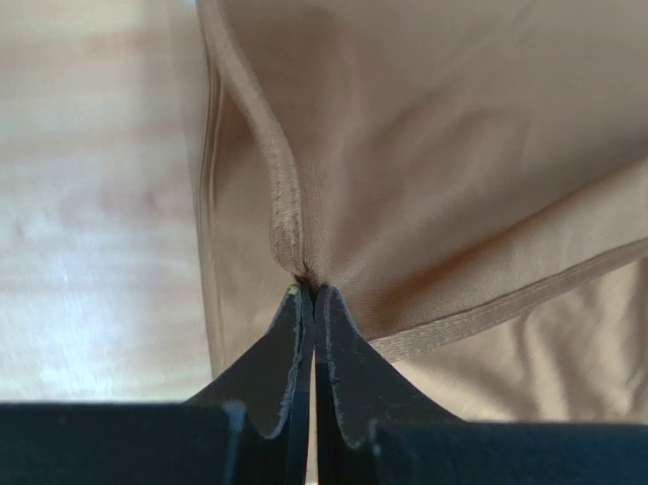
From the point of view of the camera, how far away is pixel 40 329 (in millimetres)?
249

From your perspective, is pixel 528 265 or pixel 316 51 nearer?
pixel 316 51

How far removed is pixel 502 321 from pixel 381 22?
163 mm

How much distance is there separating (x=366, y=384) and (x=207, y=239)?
186mm

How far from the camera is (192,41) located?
9.70 inches

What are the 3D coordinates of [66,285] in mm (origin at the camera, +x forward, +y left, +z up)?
(248, 113, -19)

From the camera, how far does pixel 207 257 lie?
0.261 meters

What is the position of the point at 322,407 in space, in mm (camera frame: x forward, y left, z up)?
(75, 0, -22)

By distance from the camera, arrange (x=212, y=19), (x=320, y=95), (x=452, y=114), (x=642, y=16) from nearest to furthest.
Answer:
1. (x=212, y=19)
2. (x=320, y=95)
3. (x=452, y=114)
4. (x=642, y=16)

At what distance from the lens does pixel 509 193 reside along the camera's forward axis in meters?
0.292

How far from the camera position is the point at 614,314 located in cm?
31.9

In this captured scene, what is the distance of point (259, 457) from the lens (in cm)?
4.3

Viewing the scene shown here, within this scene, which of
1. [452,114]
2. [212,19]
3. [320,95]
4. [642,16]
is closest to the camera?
[212,19]

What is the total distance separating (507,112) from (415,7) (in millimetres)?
70

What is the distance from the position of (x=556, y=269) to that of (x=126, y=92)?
229mm

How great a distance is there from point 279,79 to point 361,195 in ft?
0.214

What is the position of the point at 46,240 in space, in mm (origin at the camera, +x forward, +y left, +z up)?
(244, 120, 1)

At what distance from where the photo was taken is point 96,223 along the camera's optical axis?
0.248 m

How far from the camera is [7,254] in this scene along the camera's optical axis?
0.789 feet

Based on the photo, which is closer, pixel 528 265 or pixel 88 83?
pixel 88 83

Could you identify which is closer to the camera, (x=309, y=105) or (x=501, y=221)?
(x=309, y=105)

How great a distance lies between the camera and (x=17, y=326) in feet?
0.806

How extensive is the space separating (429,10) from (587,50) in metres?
0.092
